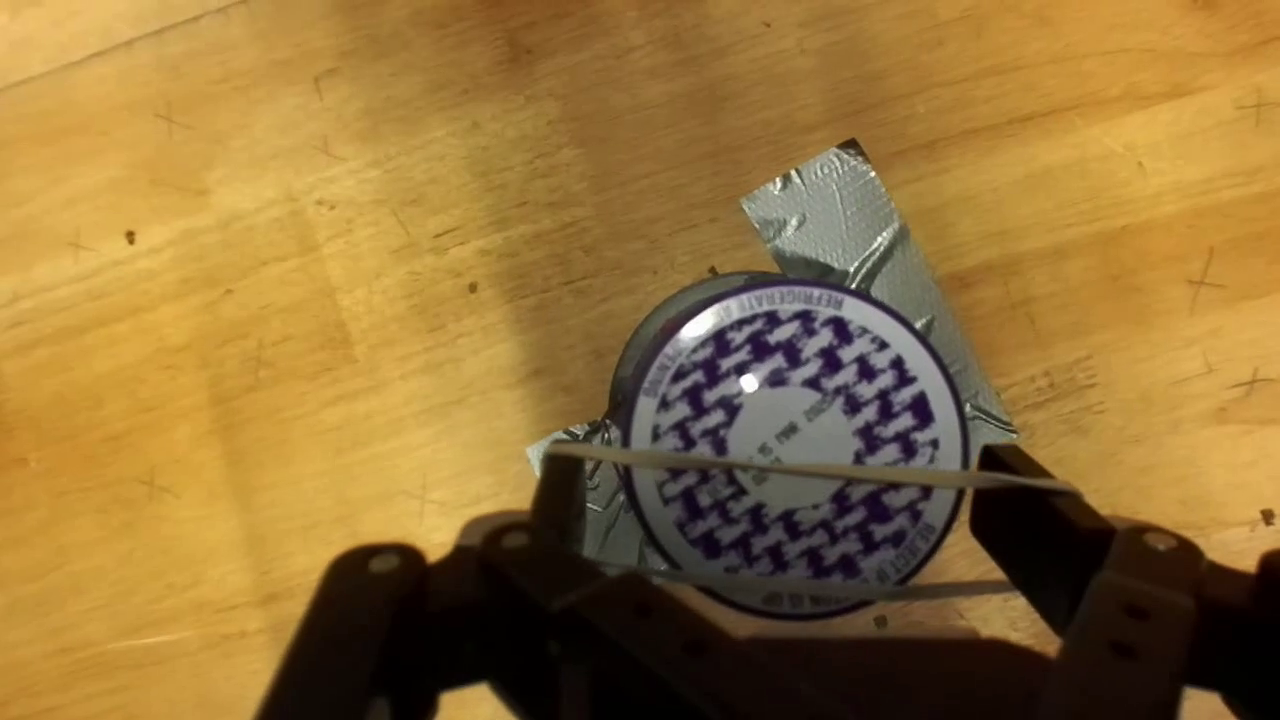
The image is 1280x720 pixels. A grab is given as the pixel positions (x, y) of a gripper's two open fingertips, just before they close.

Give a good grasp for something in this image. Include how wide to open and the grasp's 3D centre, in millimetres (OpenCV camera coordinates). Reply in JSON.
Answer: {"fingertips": [[657, 584], [897, 288]], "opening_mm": 90, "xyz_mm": [31, 17, 172]}

